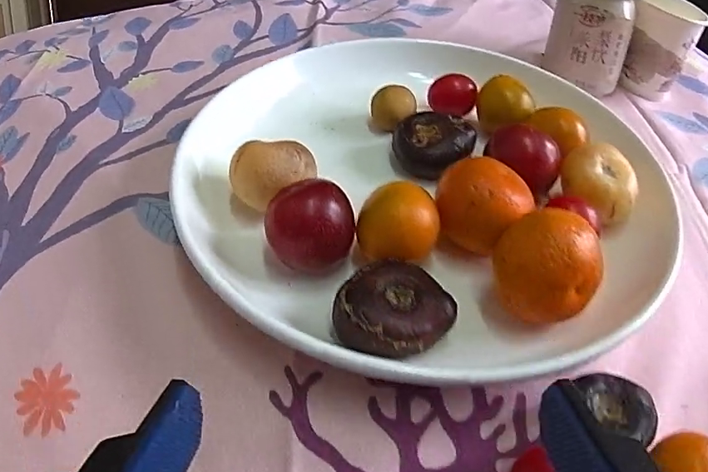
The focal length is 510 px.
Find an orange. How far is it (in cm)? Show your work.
Position in the image: (549, 257)
Opposite edges: (538, 210), (558, 321)
Span in pixels = √((558 - 538)² + (321 - 210)²) = 113 px
Physical span ≈ 4.3 cm
Distance = focal length · physical span / span in pixels = 510 · 4.3 / 113 = 19.4 cm
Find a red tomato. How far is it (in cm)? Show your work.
Position in the image: (309, 220)
Opposite edges: (285, 187), (336, 263)
Span in pixels = √((336 - 285)² + (263 - 187)²) = 92 px
Physical span ≈ 3.7 cm
Distance = focal length · physical span / span in pixels = 510 · 3.7 / 92 = 20.5 cm
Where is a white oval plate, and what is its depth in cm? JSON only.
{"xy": [314, 96], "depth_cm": 30.9}
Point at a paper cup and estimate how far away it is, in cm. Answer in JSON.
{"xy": [669, 24], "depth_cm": 31.5}
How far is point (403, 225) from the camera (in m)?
0.205
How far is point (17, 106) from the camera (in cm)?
32.6
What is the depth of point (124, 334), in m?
0.203
